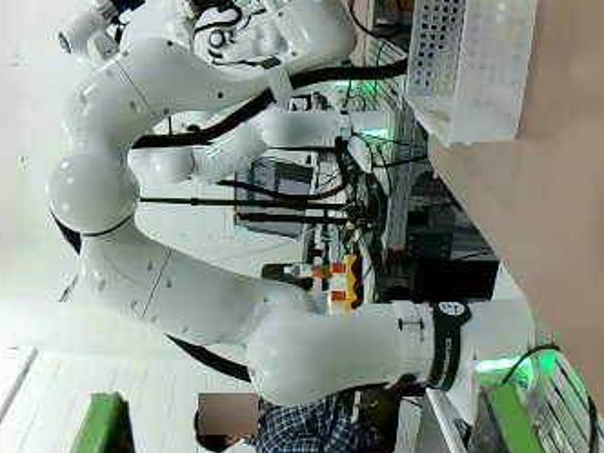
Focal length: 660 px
Q1. hey which is further back, the spot at pixel (53, 250) or the spot at pixel (162, 295)
A1. That's the spot at pixel (53, 250).

Q2. Depth estimate for the spot at pixel (543, 381), please. (Unit: cm)
A2. Somewhere near 81cm.

Q3. What's the camera depth reading for the spot at pixel (537, 140), in cm?
A3. Its depth is about 59cm.

Q4. depth from camera for the spot at pixel (366, 146)
(Unit: cm)
A4. Looks like 200cm.

Q5. depth of the spot at pixel (601, 281)
(Unit: cm)
A5. The spot at pixel (601, 281) sits about 47cm away.

Q6. From this vantage point, how far off is the spot at pixel (255, 319), in cm?
A6. It's roughly 84cm from the lens.

